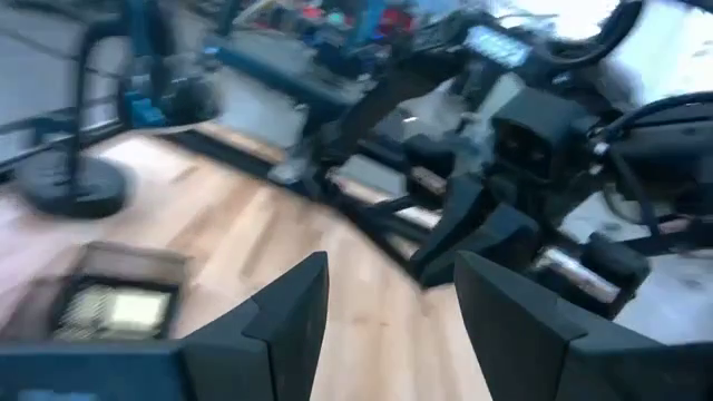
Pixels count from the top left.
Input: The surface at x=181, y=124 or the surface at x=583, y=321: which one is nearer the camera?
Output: The surface at x=583, y=321.
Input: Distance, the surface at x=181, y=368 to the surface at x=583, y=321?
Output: 6.4cm.
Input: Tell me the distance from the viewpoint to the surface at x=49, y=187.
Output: 44.0cm.
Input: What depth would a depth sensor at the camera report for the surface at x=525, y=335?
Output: 6.9cm.
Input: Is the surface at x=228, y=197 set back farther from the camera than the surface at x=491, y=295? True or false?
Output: True.
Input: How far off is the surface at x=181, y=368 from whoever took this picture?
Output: 3.5cm.
